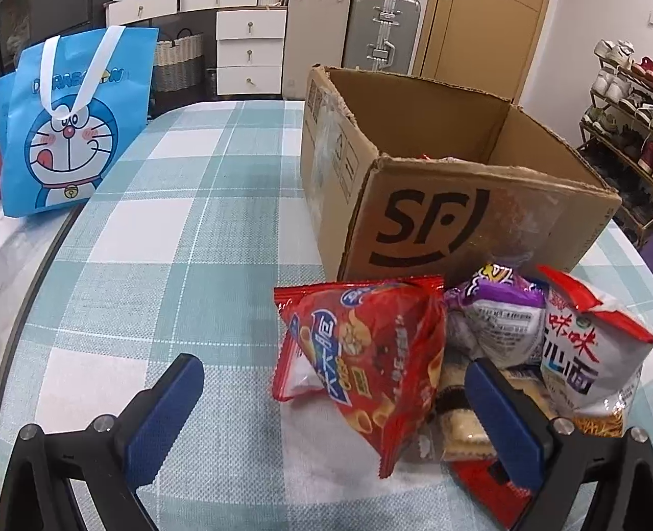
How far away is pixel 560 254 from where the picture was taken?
0.756ft

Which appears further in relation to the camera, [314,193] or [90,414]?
[314,193]

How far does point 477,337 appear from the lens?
0.586 feet

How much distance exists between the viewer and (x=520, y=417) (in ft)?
0.212

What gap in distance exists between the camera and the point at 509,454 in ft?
0.212

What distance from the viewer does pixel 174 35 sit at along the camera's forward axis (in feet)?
5.598

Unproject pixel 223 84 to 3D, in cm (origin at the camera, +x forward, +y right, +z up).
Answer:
(183.3, -71.4, 124.5)

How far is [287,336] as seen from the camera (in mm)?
200

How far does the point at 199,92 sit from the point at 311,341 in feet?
7.861

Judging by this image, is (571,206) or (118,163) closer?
(571,206)

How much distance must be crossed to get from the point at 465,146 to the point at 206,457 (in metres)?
0.418

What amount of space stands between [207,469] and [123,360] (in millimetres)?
102

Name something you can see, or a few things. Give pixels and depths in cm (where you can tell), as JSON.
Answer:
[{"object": "flat red packet", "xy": [486, 483], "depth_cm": 14.0}, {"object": "clear wafer pack", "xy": [461, 432]}, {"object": "small purple packet", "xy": [497, 304], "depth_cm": 15.8}, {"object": "blue cartoon tote bag", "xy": [73, 120]}, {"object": "white-and-red noodle bag", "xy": [594, 350], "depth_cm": 12.1}, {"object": "red chip bag", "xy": [374, 355], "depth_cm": 12.3}]

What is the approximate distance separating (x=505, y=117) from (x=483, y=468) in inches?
15.27

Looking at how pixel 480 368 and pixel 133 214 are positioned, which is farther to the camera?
pixel 133 214

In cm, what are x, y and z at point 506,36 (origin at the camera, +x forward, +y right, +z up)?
(219.0, 183.7, 236.7)

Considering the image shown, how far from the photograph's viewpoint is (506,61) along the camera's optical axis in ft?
7.919

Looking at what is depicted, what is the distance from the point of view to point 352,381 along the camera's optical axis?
141 mm
